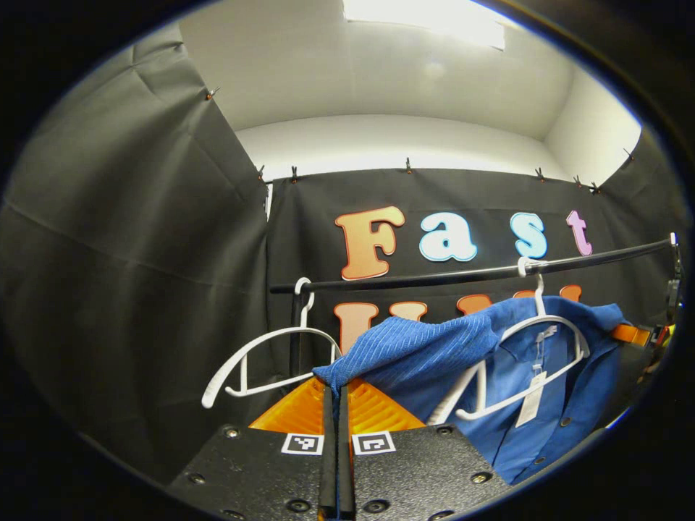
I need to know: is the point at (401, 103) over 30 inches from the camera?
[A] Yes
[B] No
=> A
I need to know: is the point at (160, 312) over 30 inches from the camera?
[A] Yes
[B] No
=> B
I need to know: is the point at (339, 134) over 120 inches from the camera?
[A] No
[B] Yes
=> A
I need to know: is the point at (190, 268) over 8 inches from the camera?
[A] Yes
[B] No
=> A
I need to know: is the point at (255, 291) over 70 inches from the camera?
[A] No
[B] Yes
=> A
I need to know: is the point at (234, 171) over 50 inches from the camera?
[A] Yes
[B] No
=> B
